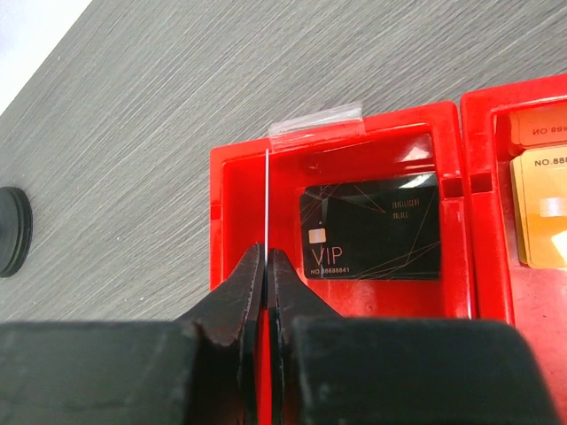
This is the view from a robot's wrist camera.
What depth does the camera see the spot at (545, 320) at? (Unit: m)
0.19 m
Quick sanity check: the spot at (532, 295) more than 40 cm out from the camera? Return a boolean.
False
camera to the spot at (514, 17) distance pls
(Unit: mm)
211 mm
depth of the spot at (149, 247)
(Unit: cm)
33 cm
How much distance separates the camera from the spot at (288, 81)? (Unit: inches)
11 in
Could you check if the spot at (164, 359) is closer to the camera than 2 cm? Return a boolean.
False
